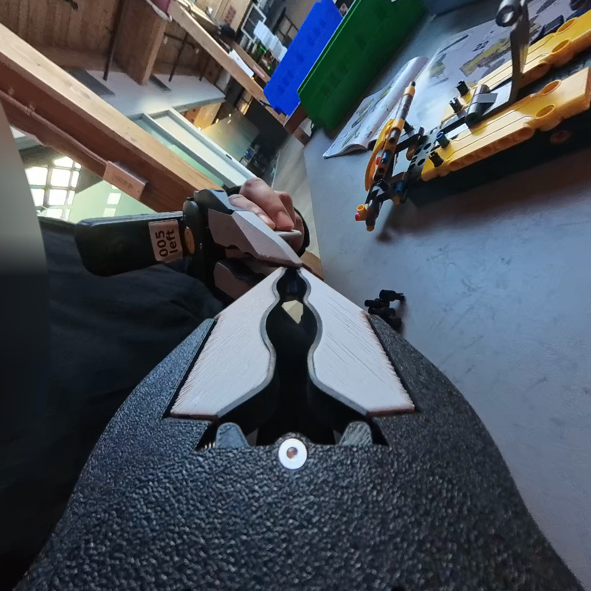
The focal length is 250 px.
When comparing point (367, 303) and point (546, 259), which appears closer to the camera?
point (546, 259)

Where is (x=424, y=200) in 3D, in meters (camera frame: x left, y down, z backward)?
(-0.099, -0.073, -0.190)

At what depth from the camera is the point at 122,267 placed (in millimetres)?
208

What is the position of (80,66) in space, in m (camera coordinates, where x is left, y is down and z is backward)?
(2.962, -3.157, -3.421)

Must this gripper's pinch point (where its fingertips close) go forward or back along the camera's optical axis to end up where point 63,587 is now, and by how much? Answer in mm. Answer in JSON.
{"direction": "back", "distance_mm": 116}

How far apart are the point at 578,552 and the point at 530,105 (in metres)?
0.177

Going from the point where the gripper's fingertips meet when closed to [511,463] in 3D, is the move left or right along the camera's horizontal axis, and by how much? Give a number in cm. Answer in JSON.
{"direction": "right", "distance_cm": 7.8}

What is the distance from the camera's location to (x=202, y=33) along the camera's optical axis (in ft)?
13.010

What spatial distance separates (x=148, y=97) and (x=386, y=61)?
5482mm

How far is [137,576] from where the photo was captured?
3.7cm

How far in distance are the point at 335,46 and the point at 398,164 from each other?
38.9 cm

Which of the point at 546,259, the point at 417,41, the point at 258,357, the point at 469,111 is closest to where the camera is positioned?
the point at 258,357

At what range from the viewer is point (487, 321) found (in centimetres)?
11.9

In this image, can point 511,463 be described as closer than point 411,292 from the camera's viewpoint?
Yes

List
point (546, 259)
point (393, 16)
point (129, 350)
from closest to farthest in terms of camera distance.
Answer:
point (546, 259), point (129, 350), point (393, 16)

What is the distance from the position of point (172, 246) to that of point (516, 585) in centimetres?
27.0

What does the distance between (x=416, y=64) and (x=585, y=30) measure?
270 millimetres

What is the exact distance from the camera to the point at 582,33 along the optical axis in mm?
118

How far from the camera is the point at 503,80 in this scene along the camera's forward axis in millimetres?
141

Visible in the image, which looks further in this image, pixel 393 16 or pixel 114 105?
pixel 114 105

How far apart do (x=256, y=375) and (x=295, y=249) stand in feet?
0.628

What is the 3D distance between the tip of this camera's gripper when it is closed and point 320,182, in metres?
0.347

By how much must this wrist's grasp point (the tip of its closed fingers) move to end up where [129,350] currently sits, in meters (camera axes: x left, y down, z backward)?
(0.165, 0.069, -0.095)

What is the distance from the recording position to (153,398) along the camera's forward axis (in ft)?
0.218

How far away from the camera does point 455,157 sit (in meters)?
0.147

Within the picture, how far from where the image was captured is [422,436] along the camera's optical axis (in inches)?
2.31

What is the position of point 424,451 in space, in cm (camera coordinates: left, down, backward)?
(-2.9, 3.5, -5.6)
